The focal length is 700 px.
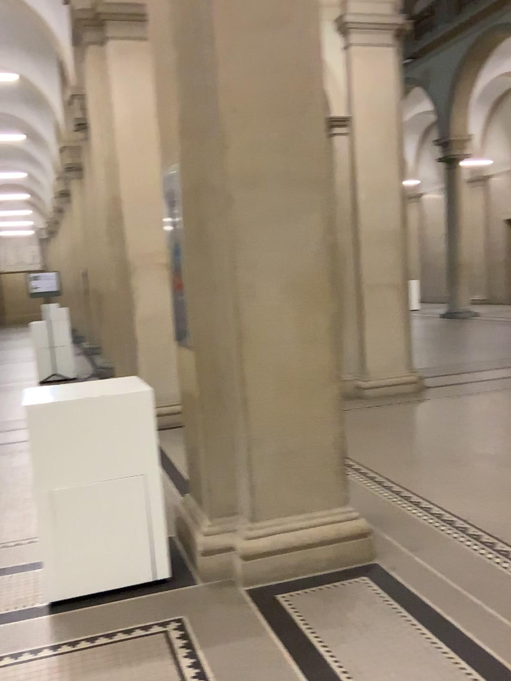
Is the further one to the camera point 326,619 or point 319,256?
point 319,256

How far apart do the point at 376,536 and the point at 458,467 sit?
4.24 ft

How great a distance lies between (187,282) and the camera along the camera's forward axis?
3.56 m

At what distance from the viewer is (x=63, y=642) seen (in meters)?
2.97

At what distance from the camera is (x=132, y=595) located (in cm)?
338

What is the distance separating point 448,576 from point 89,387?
1.98 meters

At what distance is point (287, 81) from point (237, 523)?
219cm

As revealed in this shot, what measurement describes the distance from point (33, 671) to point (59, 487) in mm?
842

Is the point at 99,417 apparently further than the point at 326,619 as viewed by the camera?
Yes

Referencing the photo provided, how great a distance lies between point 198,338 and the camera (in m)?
3.61

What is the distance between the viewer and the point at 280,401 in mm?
3506

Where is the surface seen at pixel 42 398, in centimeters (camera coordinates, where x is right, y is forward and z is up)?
(-101, 334, -28)

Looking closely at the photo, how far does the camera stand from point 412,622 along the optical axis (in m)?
2.94

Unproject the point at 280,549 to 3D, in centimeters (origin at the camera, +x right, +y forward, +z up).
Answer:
(13, 351, -106)

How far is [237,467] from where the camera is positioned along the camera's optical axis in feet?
11.7

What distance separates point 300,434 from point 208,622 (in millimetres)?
1008

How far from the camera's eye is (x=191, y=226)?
3470mm

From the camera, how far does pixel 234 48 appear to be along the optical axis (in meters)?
3.32

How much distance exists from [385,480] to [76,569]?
2276mm

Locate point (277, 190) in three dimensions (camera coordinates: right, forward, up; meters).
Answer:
(0.11, 3.42, 0.73)
